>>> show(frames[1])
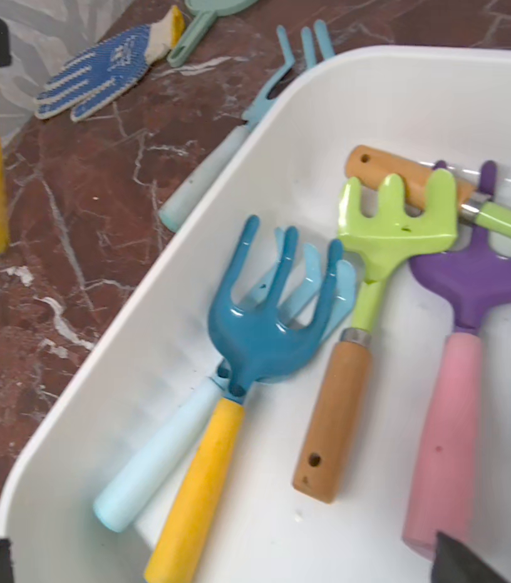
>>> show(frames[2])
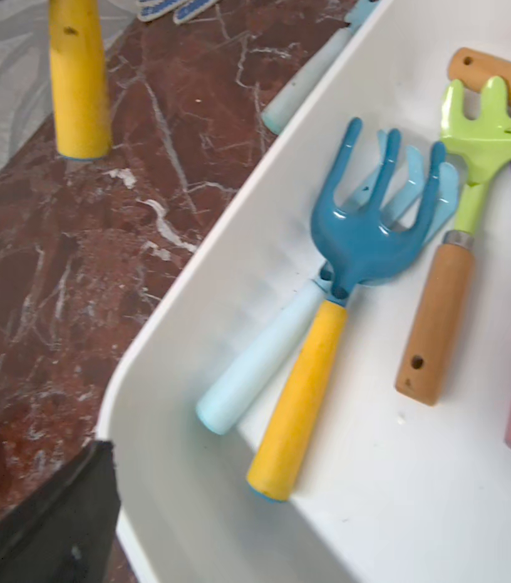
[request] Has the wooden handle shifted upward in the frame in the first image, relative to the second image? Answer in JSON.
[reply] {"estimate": "no"}
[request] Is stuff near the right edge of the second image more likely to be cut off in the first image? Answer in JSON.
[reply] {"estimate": "no"}
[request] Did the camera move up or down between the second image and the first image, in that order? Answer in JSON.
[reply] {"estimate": "up"}
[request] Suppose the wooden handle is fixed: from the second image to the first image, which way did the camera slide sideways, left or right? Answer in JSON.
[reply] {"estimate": "right"}
